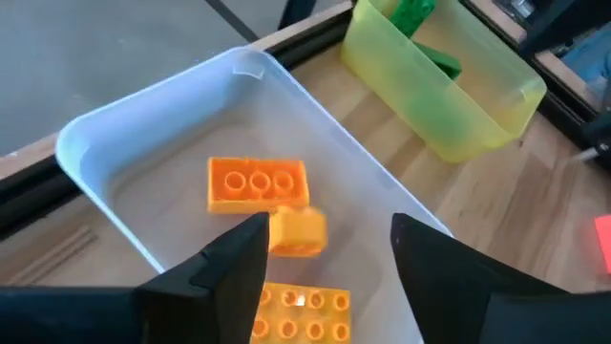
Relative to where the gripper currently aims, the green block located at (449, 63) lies 13.8 centimetres right and 5.5 centimetres up.
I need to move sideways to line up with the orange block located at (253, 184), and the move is 4.5 centimetres left.
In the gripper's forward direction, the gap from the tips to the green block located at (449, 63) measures 24.8 centimetres.
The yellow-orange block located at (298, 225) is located 8.1 centimetres from the end effector's fingertips.
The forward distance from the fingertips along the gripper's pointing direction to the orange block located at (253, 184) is 8.6 centimetres.
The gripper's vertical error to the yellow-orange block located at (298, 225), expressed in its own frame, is 3.7 centimetres down.
